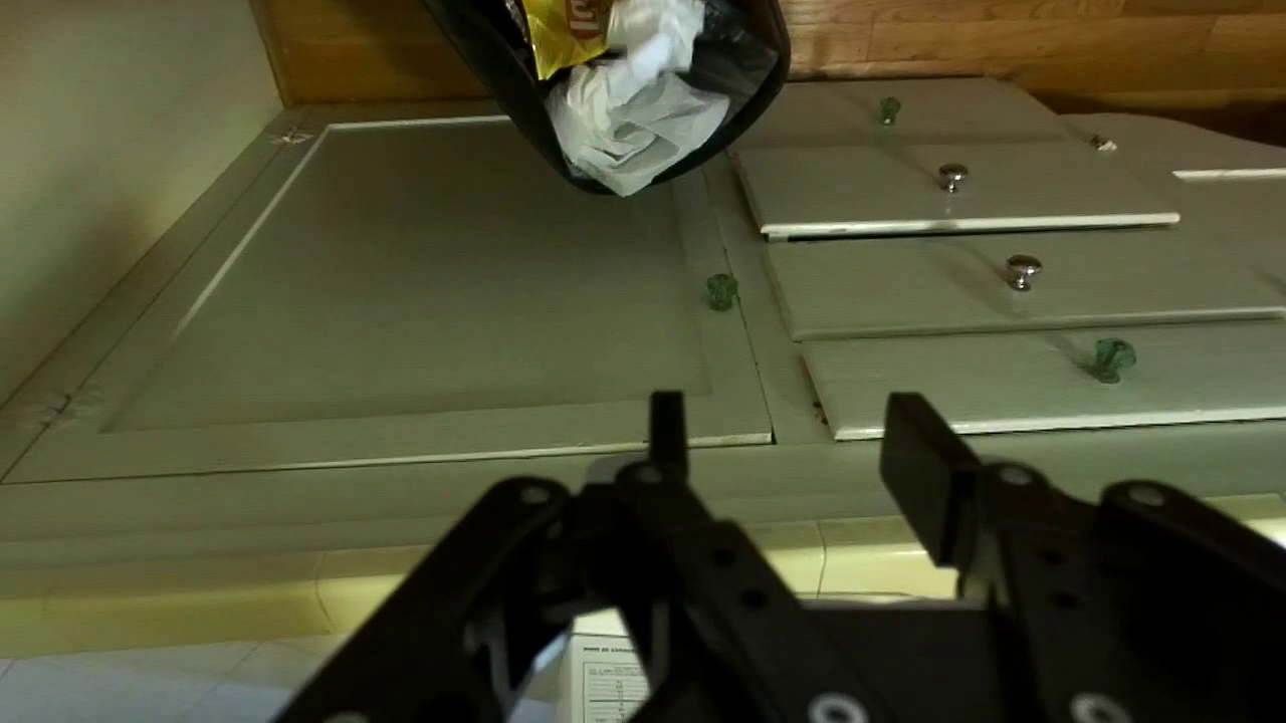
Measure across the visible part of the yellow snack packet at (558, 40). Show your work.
True span: about 5.8 cm
Endpoints: (528, 40), (607, 40)
Span in pixels = 607 - 528 = 79 px
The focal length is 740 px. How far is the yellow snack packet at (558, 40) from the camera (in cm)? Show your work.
Depth = focal length * true span / span in pixels = 740 * 5.8 / 79 = 54.3 cm
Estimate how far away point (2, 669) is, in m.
0.460
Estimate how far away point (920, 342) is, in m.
0.597
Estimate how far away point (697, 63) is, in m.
0.594
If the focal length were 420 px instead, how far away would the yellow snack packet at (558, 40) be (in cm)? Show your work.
Depth = focal length * true span / span in pixels = 420 * 5.8 / 79 = 30.8 cm
